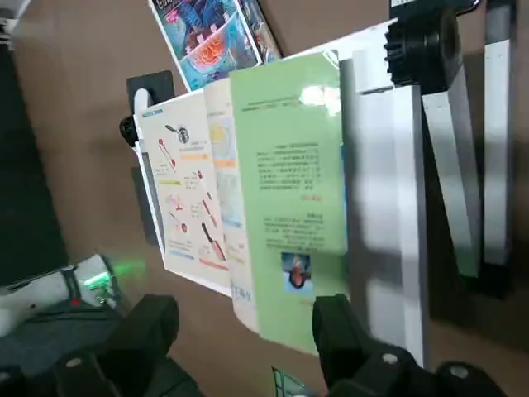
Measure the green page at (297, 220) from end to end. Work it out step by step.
Real size ≈ 23.6 cm
Edges: (283, 61), (309, 352)
Size in pixels = sqrt((309 - 283)^2 + (352 - 61)^2) = 292 px
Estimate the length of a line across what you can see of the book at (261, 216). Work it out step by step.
Real size ≈ 23.8 cm
Edges: (233, 73), (287, 345)
Size in pixels = sqrt((287 - 233)^2 + (345 - 73)^2) = 277 px
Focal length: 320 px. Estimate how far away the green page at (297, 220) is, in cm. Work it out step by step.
Depth = focal length * real size / size in pixels = 320 * 23.6 / 292 = 25.9 cm
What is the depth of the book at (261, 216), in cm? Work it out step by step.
Depth = focal length * real size / size in pixels = 320 * 23.8 / 277 = 27.5 cm
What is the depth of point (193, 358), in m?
0.87
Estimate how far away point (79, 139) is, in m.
1.10
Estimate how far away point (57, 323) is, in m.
1.22
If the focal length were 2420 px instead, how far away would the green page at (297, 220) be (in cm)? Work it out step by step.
Depth = focal length * real size / size in pixels = 2420 * 23.6 / 292 = 195.6 cm
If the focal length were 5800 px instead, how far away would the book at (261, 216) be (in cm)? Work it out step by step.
Depth = focal length * real size / size in pixels = 5800 * 23.8 / 277 = 498.3 cm
